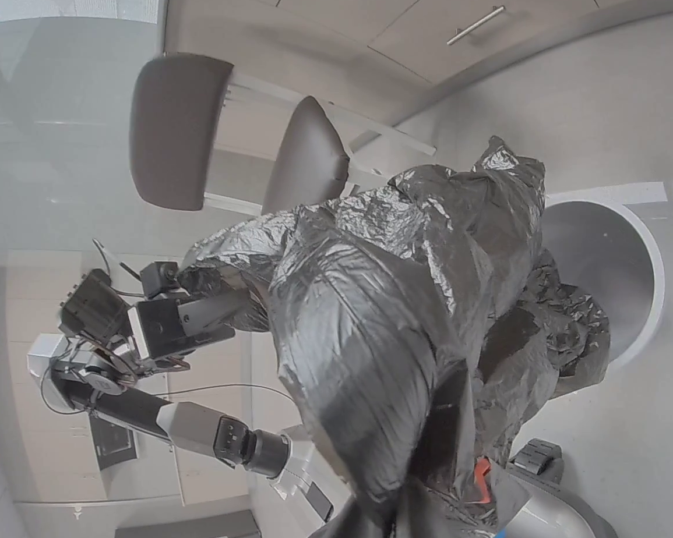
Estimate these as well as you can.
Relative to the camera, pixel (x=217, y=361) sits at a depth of 267.2 cm.
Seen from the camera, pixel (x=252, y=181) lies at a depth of 130.5 cm.
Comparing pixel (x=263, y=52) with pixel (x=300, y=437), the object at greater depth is pixel (x=263, y=52).
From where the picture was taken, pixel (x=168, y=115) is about 61.8 cm away.
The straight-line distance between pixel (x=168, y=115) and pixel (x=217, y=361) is 248.2 cm.
